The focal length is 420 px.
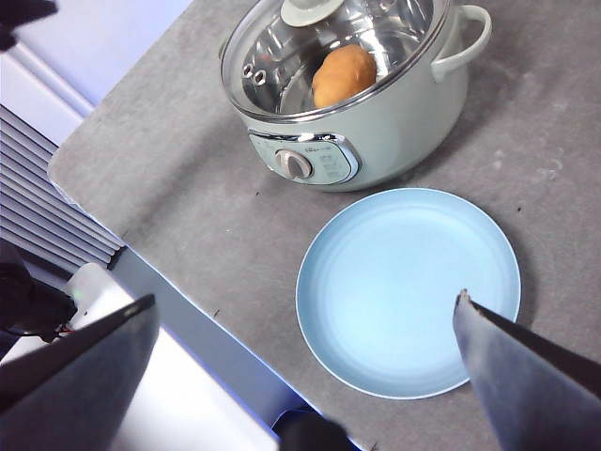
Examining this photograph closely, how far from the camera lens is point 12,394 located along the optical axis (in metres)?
0.07

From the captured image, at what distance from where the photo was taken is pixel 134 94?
31.21 inches

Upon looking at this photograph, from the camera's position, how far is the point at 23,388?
0.08m

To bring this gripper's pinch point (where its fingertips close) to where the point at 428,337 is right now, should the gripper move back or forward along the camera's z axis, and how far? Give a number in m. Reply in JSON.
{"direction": "forward", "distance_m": 0.236}

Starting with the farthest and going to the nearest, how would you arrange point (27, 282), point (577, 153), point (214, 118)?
point (214, 118) > point (27, 282) > point (577, 153)

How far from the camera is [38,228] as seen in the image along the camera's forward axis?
1.45 metres

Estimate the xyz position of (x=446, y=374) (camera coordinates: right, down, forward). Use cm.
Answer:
(11.3, 12.3, 34.7)

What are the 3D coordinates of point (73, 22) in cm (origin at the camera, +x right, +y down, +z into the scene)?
(-72.2, -62.4, 130.8)

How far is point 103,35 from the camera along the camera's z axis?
138.4 cm

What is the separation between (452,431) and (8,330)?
0.49m

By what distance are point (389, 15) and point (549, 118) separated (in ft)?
0.66

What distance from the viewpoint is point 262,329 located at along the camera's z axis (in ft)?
1.45

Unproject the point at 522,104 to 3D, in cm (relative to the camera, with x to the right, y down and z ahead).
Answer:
(22.7, -12.7, 45.1)

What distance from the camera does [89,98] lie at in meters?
1.43

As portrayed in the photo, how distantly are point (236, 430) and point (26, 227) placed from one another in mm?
1348

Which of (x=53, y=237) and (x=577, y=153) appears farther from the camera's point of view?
(x=53, y=237)

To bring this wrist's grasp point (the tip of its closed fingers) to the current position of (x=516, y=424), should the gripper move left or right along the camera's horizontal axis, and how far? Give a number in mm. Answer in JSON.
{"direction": "right", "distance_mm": 50}

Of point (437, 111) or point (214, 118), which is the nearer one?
point (437, 111)

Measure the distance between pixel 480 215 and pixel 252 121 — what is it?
233mm

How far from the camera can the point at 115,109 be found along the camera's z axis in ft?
2.60

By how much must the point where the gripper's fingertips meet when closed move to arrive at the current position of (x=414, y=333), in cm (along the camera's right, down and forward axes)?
(9.5, 7.1, 24.2)

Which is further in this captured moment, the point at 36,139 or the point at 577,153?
the point at 36,139

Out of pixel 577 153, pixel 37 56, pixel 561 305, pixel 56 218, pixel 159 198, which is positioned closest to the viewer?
pixel 561 305

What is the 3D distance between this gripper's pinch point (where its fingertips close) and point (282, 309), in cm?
31.8

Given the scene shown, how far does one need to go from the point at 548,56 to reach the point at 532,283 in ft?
0.87

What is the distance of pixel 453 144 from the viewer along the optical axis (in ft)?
1.51

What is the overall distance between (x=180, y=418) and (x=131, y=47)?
4.541 feet
